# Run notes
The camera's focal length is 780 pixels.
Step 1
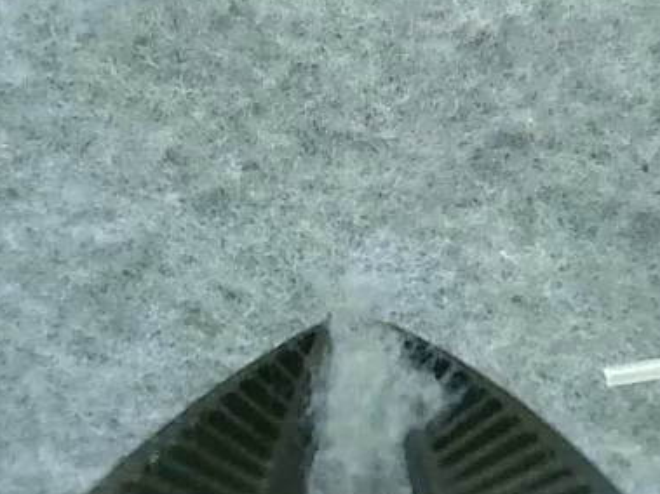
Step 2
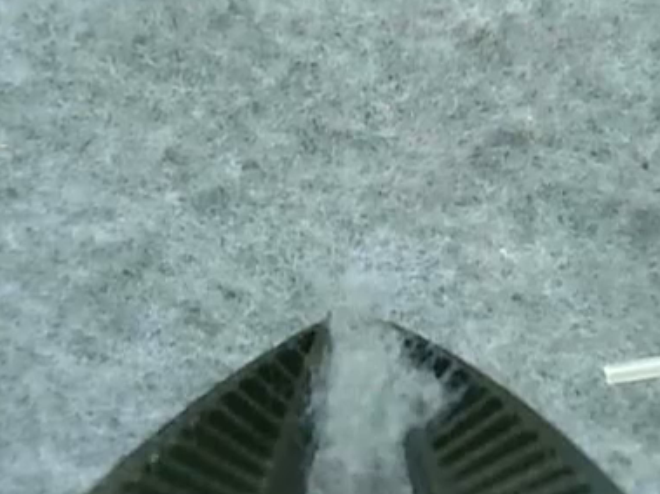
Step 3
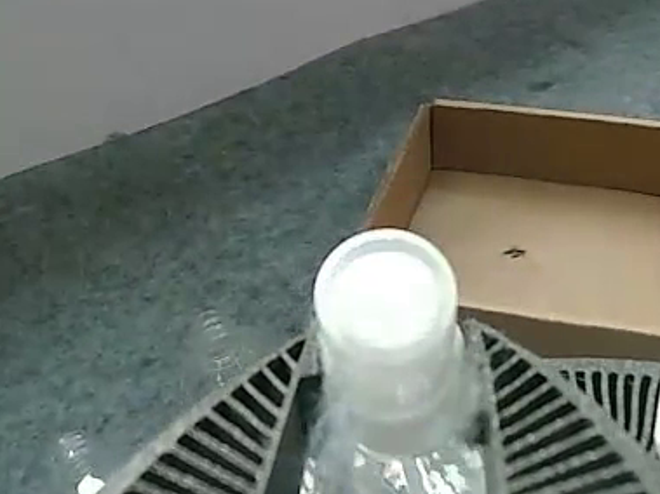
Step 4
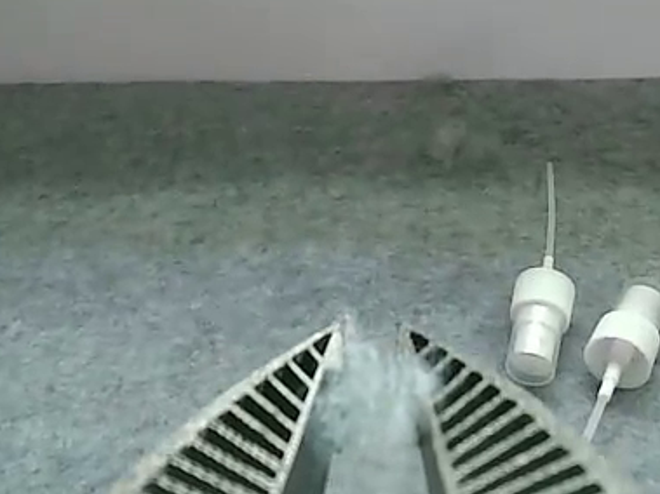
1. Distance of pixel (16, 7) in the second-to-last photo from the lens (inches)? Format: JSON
{"estimate_in": 17.2}
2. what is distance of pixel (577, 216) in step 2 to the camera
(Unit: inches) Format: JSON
{"estimate_in": 5.1}
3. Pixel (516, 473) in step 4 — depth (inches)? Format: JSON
{"estimate_in": 3.8}
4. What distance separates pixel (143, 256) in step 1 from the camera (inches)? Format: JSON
{"estimate_in": 5.4}
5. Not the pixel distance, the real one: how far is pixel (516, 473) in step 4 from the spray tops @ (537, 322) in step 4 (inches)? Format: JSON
{"estimate_in": 7.4}
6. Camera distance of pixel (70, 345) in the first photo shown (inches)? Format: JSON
{"estimate_in": 5.5}
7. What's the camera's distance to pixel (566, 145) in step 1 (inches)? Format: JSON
{"estimate_in": 5.2}
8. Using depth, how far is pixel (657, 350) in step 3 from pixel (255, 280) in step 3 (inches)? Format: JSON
{"estimate_in": 6.7}
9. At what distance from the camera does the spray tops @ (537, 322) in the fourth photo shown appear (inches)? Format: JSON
{"estimate_in": 10.9}
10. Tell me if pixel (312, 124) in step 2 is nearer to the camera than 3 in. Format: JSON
{"estimate": false}
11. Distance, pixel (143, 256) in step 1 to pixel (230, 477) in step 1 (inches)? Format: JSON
{"estimate_in": 2.1}
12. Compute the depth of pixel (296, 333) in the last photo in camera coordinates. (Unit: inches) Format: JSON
{"estimate_in": 12.2}
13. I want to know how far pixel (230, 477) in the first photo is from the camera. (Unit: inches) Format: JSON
{"estimate_in": 3.9}
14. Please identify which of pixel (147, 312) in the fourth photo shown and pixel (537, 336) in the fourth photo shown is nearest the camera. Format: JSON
{"estimate": "pixel (537, 336) in the fourth photo shown"}
